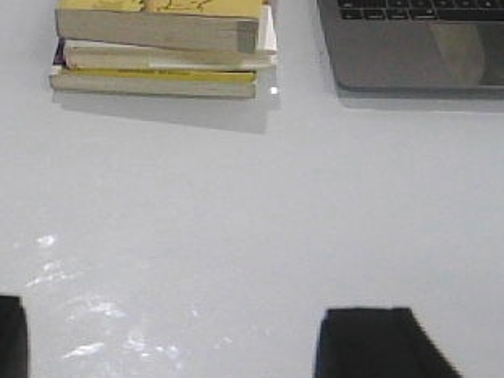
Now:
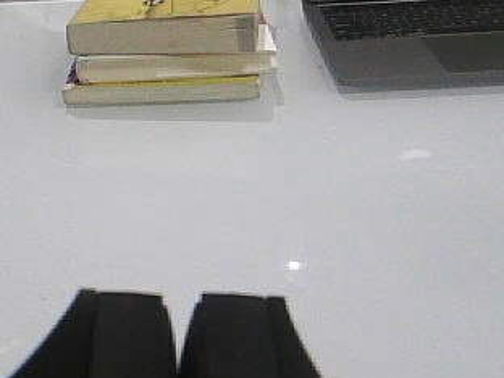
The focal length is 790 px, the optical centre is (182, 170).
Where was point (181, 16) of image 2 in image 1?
[179, 13]
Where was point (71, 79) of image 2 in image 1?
[59, 61]
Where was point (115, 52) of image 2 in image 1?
[106, 39]
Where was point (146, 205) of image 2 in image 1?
[130, 249]
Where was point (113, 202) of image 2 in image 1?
[98, 241]
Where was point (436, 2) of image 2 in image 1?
out of view
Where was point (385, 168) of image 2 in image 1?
[373, 216]
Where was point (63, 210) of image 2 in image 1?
[47, 248]
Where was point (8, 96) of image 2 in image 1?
out of view
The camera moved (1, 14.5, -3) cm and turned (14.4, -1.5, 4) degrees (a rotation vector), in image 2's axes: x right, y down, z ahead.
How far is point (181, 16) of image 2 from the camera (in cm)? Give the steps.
In image 1: (179, 13)
Lens distortion: small
Without the rotation = (179, 13) rotated by (-14.4, 1.5, -4) degrees = (196, 213)
Parallax in y = 213 - 16 = 197 px
Pixels from centre = 213 - 170 = 43 px
Depth = (focal length * move down - pixels from centre * move ahead) / parallax = (790 * 14.5 - 43 * (-3)) / 197 = (11455 - (-129)) / 197 = 11584 / 197 = 58.8 cm
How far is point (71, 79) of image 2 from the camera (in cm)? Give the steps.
In image 1: (59, 61)
Lens distortion: small
Without the rotation = (59, 61) rotated by (-14.4, 1.5, -4) degrees = (80, 269)
Parallax in y = 269 - 79 = 190 px
Pixels from centre = 269 - 170 = 99 px
Depth = (focal length * move down - pixels from centre * move ahead) / parallax = (790 * 14.5 - 99 * (-3)) / 190 = (11455 - (-297)) / 190 = 11752 / 190 = 61.9 cm
